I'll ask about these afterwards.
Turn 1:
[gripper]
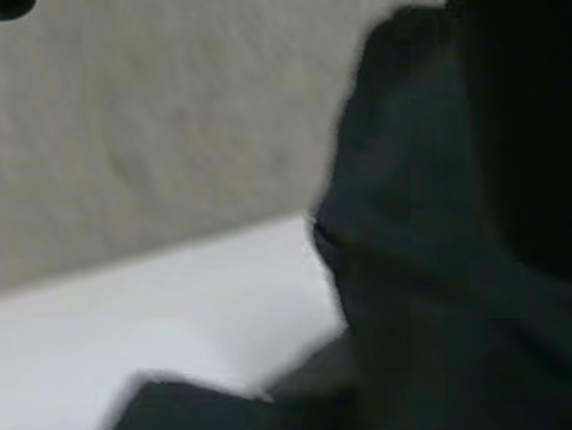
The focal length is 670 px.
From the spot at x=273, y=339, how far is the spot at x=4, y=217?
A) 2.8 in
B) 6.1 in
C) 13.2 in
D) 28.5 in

C) 13.2 in

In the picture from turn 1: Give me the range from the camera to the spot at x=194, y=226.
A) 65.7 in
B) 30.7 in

B) 30.7 in

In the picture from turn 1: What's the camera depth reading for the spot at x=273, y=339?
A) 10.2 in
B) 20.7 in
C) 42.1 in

B) 20.7 in

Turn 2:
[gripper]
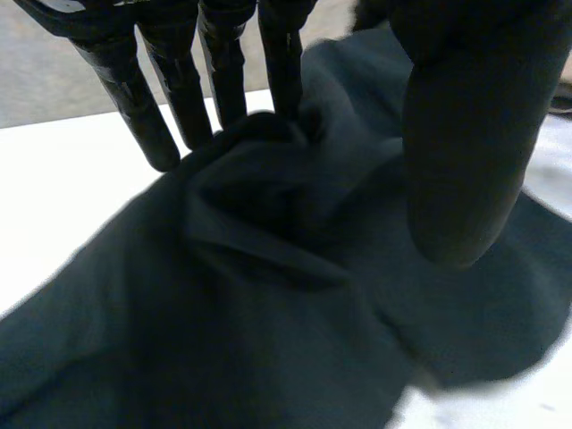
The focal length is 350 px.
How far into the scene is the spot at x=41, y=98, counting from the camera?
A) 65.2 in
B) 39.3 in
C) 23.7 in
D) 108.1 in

C) 23.7 in

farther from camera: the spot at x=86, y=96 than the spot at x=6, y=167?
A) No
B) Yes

B) Yes

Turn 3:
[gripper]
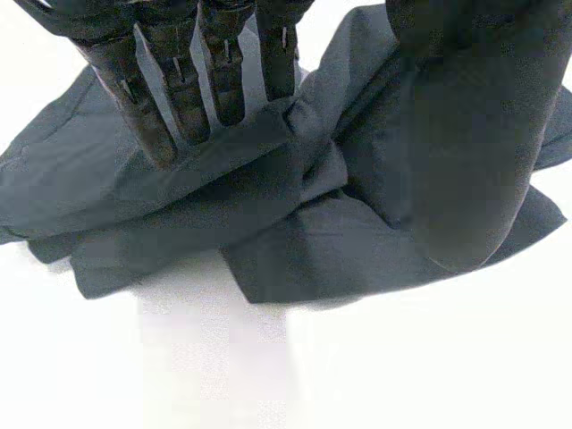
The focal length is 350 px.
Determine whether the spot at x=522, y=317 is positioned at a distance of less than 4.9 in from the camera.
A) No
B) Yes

A) No

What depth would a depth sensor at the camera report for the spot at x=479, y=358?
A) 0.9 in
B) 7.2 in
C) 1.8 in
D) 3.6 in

B) 7.2 in

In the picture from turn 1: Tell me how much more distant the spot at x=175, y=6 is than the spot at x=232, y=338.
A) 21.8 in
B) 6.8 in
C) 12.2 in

B) 6.8 in

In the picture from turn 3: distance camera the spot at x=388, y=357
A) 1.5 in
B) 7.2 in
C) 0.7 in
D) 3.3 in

B) 7.2 in

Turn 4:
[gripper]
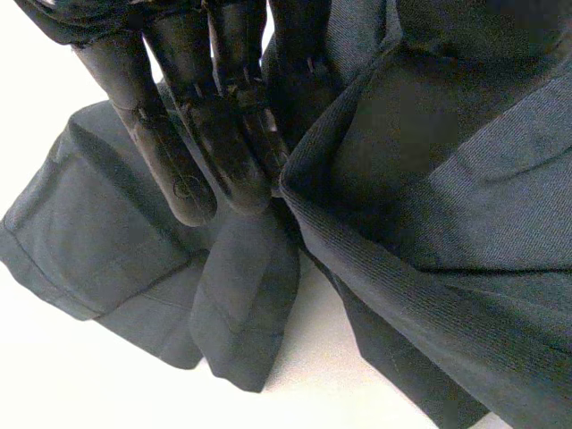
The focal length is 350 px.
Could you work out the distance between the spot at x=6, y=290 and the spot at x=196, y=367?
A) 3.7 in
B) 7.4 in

B) 7.4 in

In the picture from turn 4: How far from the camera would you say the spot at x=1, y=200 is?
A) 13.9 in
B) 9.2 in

A) 13.9 in

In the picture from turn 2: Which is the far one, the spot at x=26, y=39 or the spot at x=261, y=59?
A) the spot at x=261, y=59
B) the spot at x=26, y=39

A) the spot at x=261, y=59

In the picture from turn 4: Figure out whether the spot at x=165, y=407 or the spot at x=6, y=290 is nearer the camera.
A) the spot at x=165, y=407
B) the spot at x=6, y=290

A) the spot at x=165, y=407

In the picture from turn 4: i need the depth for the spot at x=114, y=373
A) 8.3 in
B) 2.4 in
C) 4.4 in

A) 8.3 in

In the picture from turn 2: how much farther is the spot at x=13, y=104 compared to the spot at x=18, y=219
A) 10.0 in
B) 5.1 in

A) 10.0 in

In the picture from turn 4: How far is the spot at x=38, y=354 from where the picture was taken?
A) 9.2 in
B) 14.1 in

A) 9.2 in

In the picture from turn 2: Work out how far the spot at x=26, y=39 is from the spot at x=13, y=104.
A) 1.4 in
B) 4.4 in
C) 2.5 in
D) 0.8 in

B) 4.4 in

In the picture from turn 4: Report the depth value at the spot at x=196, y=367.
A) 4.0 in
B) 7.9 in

B) 7.9 in

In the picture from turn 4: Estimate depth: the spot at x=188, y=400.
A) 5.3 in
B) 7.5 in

B) 7.5 in

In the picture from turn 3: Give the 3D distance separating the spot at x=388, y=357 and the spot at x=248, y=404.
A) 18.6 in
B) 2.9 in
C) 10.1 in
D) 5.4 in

B) 2.9 in

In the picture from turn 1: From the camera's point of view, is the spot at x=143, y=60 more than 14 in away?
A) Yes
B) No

A) Yes

